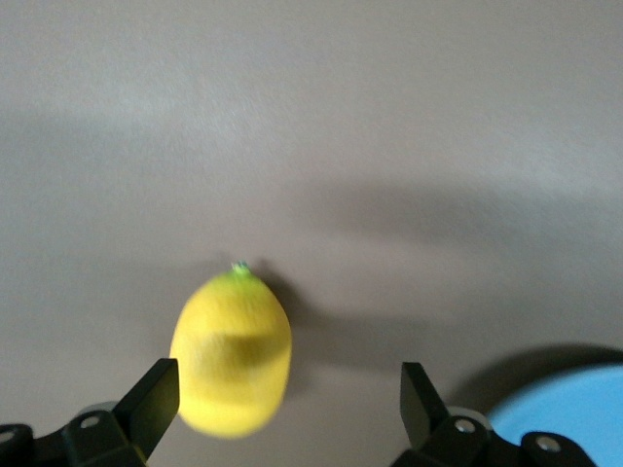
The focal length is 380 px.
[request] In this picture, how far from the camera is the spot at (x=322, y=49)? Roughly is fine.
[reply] About 20 cm
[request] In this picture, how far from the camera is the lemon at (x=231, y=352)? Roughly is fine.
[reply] About 18 cm
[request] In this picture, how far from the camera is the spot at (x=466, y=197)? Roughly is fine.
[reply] About 21 cm
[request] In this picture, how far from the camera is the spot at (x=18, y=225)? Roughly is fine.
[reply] About 23 cm
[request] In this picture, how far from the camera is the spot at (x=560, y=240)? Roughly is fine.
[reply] About 21 cm
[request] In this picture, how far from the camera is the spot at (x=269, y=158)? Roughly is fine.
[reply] About 21 cm
